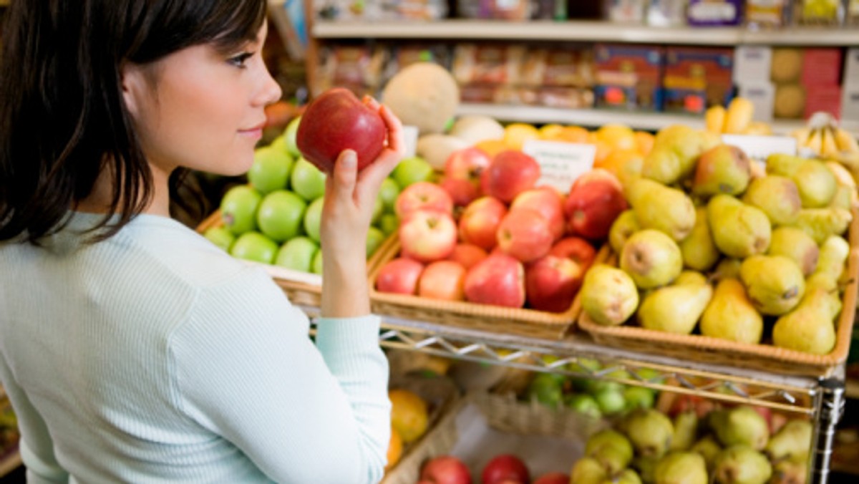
Operator: Quick check: width of the pear at (x=676, y=153), in centimetres?
Robot: 7 centimetres
Operator: Which of the two, the pear at (x=676, y=153) or the red apple held in hand at (x=339, y=129), is further from the camera?
Robot: The pear
Operator: So how long's the pear at (x=676, y=153), in centimetres?
Robot: 9 centimetres
Operator: Width across the packaged product box at (x=696, y=78), please. Report lengths in centimetres.
Robot: 17 centimetres
Operator: Tell me how wide the red apple held in hand at (x=339, y=129) is. Report lengths in centimetres.
Robot: 9 centimetres
Operator: Give the 3D distance separating the pear at (x=676, y=153) and the red apple held in hand at (x=339, y=129). Report lengths in centimetres.
Robot: 46 centimetres
